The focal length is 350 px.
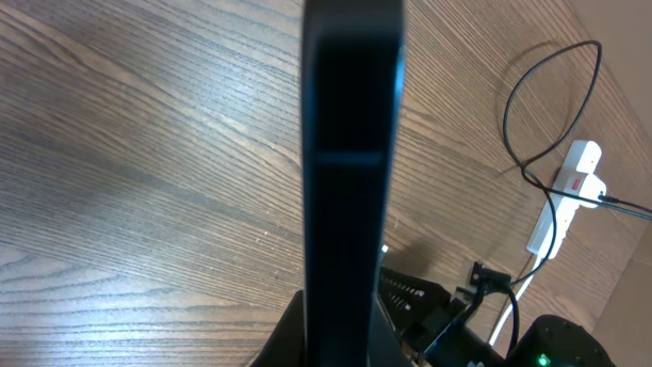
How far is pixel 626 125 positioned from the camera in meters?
0.662

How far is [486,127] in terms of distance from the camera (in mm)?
474

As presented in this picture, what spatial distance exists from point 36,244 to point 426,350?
13.82 inches

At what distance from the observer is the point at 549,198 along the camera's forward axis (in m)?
0.580

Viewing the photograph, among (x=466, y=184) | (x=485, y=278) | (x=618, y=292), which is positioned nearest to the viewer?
(x=485, y=278)

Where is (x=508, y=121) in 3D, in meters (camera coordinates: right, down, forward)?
(0.260, -0.089, 0.493)

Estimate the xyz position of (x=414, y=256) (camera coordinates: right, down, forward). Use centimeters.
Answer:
(12.0, 9.9, 46.7)

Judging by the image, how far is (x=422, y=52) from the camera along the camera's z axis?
393mm

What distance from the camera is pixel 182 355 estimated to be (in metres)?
0.342

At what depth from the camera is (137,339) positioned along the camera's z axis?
12.51 inches

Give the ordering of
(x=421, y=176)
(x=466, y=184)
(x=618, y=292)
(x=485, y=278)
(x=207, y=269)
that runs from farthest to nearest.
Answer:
(x=618, y=292) > (x=466, y=184) > (x=421, y=176) > (x=485, y=278) > (x=207, y=269)

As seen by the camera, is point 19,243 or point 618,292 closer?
point 19,243

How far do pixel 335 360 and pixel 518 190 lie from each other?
22.53 inches

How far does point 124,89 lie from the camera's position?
26.6cm

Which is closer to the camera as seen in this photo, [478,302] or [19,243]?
[19,243]

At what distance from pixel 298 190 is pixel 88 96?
19.6 centimetres

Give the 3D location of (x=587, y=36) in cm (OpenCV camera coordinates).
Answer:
(40.2, -22.5, 53.2)

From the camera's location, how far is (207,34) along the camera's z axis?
0.934ft

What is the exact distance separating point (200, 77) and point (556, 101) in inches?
20.74

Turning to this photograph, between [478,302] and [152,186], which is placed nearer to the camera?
[152,186]

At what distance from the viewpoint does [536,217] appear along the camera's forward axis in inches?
23.20

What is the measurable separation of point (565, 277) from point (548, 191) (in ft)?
0.798

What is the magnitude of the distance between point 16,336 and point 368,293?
1.155 ft
